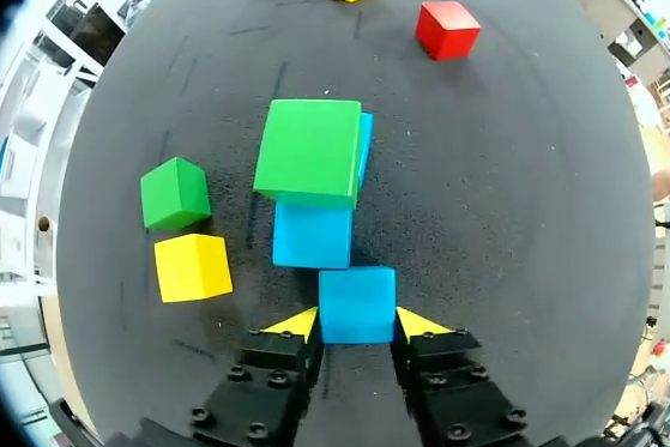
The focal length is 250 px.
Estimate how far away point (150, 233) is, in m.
0.128
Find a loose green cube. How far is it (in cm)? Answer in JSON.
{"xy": [175, 193], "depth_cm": 10.0}
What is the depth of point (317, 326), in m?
0.094
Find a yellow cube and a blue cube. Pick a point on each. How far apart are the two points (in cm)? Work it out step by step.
Yellow cube: pixel (191, 267), depth ≈ 9.6 cm
Blue cube: pixel (357, 303), depth ≈ 9.8 cm
Difference in the image plane ≈ 7.7 cm
Depth difference = 9.8 - 9.6 = 0.2 cm
Straight-line distance = √(difference in the image plane² + depth difference²) = √(7.7² + 0.2²) = 7.7 cm
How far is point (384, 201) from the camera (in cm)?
12.8
